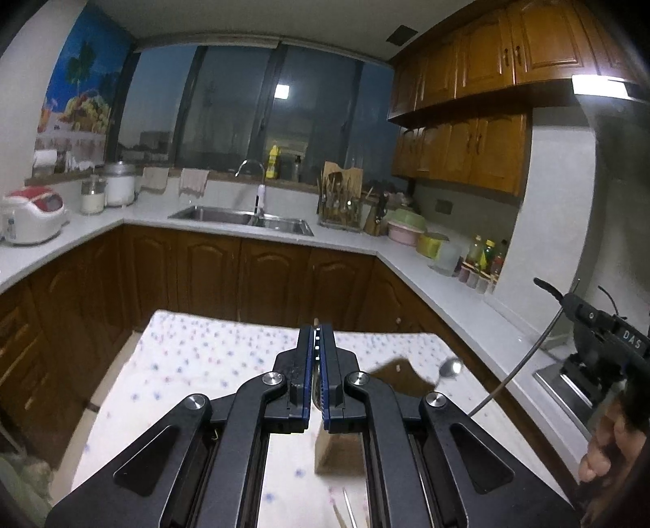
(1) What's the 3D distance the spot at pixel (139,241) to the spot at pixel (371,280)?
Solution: I'd say 51.6 inches.
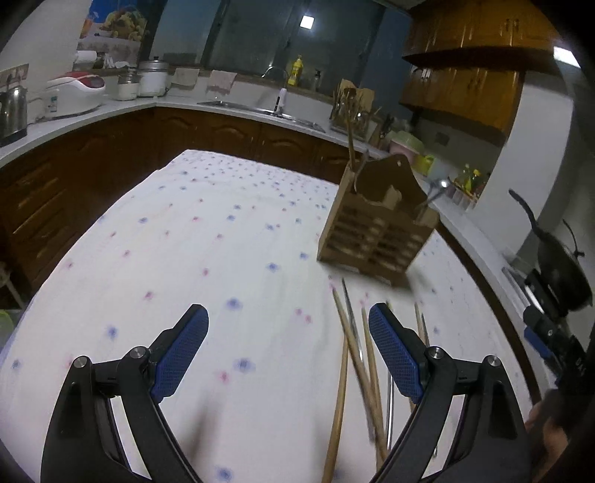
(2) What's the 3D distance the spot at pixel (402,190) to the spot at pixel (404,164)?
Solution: I'd say 1.7 inches.
